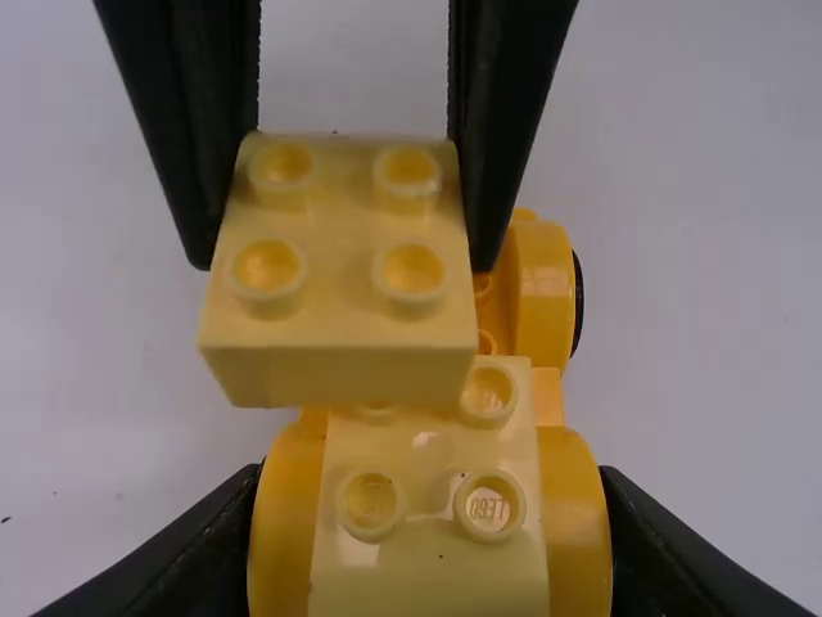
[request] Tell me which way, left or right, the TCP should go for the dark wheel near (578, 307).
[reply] right
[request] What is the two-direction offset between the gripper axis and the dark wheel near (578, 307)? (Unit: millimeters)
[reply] 32 to the right, 28 up
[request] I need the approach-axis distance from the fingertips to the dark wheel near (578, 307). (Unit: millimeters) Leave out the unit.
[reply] 23
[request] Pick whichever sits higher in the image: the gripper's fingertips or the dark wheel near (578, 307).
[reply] the dark wheel near (578, 307)
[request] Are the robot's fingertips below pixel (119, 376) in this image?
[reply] yes
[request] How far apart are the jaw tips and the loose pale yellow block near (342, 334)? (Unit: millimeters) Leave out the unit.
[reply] 49
